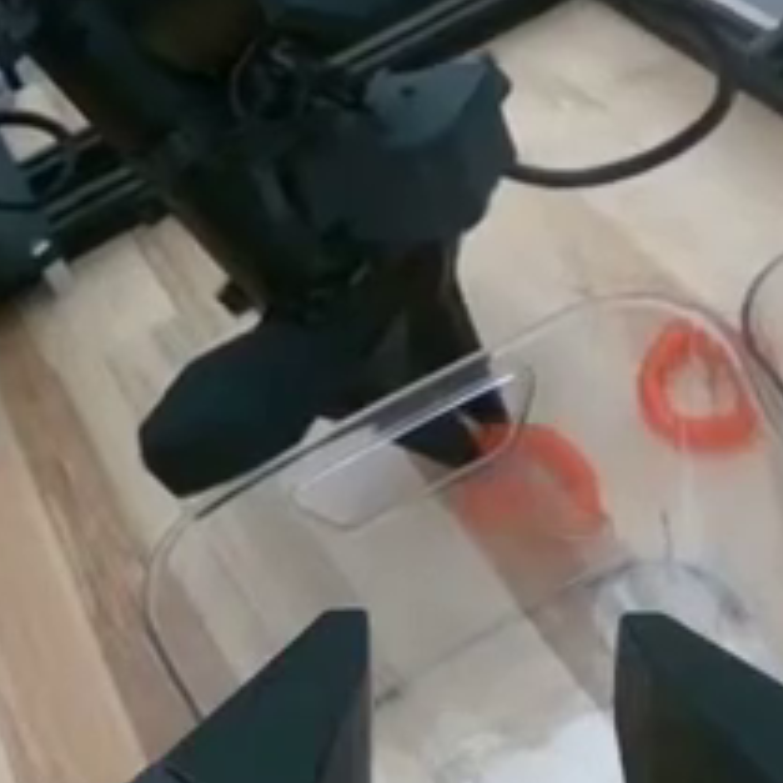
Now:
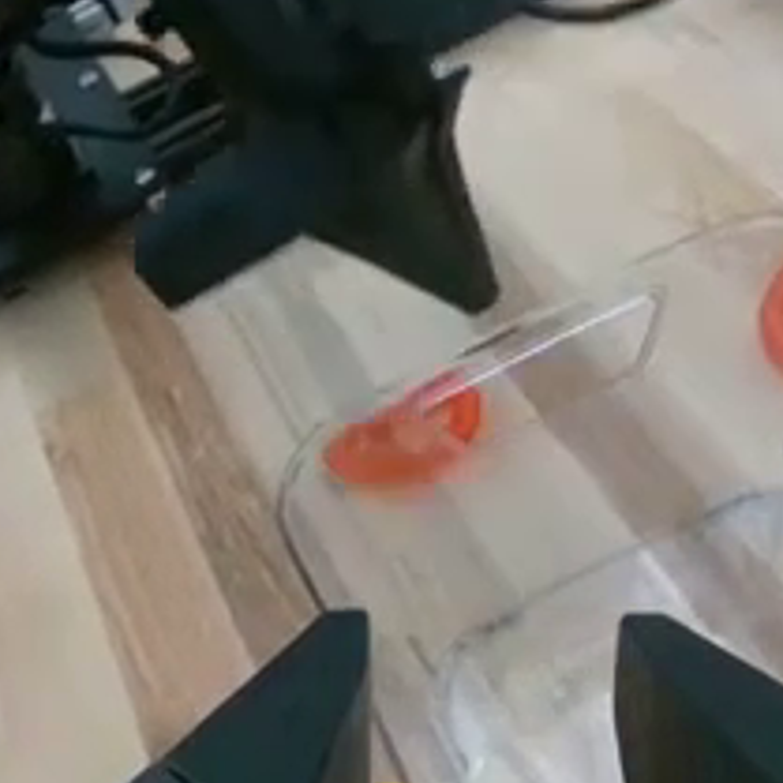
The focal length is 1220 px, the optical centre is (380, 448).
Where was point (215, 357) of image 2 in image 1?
[108, 429]
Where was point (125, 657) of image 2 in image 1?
[10, 740]
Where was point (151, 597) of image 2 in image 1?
[38, 677]
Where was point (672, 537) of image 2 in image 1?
[554, 606]
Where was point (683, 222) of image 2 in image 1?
[567, 291]
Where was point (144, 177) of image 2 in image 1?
[39, 249]
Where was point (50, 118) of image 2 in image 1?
out of view
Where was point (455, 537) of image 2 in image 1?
hidden
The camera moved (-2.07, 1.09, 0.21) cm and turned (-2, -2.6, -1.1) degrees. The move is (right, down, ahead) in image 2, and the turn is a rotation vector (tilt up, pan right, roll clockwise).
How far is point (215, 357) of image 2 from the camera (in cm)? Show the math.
Same point in image 1: (108, 429)
Lens distortion: small
With the camera's turn undone = (108, 429) rotated by (2, 2.6, 1.1) degrees = (166, 382)
Parallax in x = 166 − 215 = -49 px
Pixels from centre = 166 − 380 = -214 px
Depth = (focal length × move right − pixels from centre × move ahead) ÷ parallax = (1220 × (-2.07) − (-214) × 0.21) ÷ (-49) = (-2525.4 − (-44.94)) ÷ (-49) = -2480.46 ÷ (-49) = 50.6 cm
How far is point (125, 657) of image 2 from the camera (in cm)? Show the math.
Same point in image 1: (10, 740)
Lens distortion: small
With the camera's turn undone = (10, 740) rotated by (2, 2.6, 1.1) degrees = (67, 685)
Parallax in x = 67 − 125 = -58 px
Pixels from centre = 67 − 380 = -313 px
Depth = (focal length × move right − pixels from centre × move ahead) ÷ parallax = (1220 × (-2.07) − (-313) × 0.21) ÷ (-58) = (-2525.4 − (-65.73)) ÷ (-58) = -2459.67 ÷ (-58) = 42.4 cm
